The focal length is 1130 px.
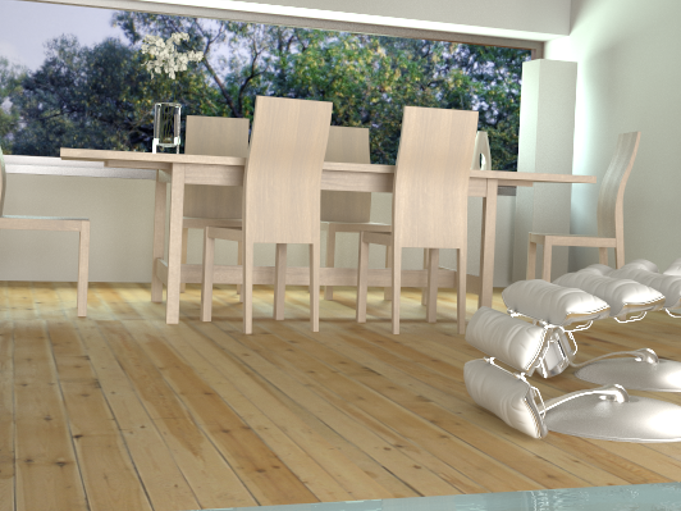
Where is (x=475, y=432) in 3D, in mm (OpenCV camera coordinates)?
(365, 477, 3061)

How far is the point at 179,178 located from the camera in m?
5.13

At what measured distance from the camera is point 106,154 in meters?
4.94

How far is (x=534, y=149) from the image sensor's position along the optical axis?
7.40 metres

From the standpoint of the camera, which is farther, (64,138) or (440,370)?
(64,138)

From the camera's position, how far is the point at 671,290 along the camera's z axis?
3.04 metres

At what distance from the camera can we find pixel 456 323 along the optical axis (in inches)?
220

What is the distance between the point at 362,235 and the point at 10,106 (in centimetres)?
296

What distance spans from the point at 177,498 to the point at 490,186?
3.40 metres

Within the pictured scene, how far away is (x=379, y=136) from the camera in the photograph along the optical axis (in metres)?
7.97

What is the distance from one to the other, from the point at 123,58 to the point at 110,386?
427 cm

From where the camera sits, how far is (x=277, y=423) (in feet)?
10.2

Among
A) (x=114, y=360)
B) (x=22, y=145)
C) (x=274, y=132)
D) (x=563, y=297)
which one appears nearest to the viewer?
(x=563, y=297)

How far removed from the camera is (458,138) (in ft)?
16.7

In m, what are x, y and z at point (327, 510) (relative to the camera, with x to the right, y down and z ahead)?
(-0.02, 0.51, 2.29)

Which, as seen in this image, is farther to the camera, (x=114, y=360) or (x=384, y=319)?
(x=384, y=319)

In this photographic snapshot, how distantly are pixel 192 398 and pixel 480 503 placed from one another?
129 cm

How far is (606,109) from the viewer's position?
7.33m

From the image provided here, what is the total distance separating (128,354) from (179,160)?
3.59 feet

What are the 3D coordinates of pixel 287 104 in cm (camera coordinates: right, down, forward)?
(-23, -65, 489)

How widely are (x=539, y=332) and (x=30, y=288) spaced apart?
4222 mm

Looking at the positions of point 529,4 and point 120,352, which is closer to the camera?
point 120,352

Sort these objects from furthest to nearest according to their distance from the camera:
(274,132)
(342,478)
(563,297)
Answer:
(274,132) → (563,297) → (342,478)
